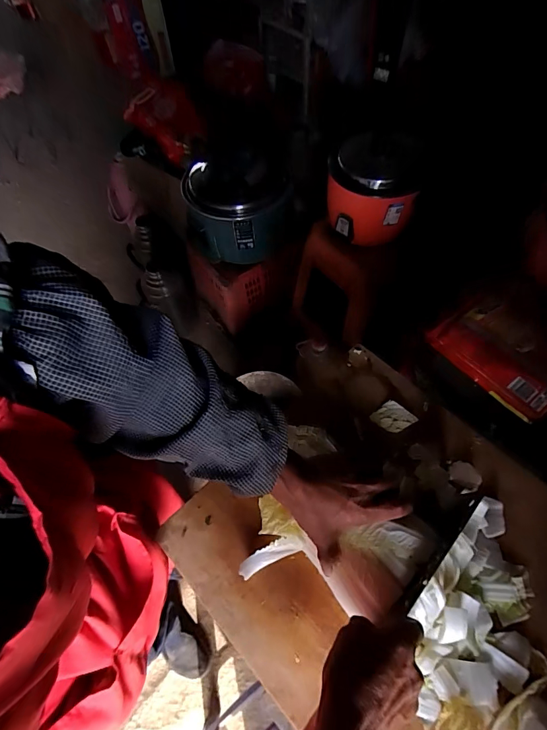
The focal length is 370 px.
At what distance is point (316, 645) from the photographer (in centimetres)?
39.2

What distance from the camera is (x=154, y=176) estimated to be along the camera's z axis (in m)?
1.441

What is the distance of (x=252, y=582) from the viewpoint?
0.423 metres

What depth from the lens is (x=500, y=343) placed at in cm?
58.3

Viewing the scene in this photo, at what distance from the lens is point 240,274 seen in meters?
1.346

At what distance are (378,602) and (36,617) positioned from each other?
309 mm

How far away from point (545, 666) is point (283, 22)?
9.670 feet

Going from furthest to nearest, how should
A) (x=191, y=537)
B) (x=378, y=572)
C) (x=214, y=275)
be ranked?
(x=214, y=275), (x=191, y=537), (x=378, y=572)

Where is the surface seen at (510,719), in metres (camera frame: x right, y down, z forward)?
(0.226, 0.339, 0.354)

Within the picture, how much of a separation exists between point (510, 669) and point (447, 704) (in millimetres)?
73

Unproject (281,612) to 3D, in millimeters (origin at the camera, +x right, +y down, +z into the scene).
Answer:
(8, 274, 409)

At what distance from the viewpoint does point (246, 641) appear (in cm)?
39.4

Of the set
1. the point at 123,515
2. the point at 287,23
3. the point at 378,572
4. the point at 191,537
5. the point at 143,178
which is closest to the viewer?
the point at 378,572

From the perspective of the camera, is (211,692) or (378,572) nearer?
(378,572)

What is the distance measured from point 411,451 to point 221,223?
0.921 meters

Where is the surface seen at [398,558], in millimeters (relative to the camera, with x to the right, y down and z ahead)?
(124, 192, 367)

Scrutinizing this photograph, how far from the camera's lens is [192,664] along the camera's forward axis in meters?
1.005

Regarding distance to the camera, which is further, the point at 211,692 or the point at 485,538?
the point at 211,692

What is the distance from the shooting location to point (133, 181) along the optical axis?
1546mm

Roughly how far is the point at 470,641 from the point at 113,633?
358 millimetres

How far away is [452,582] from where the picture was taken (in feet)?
1.284
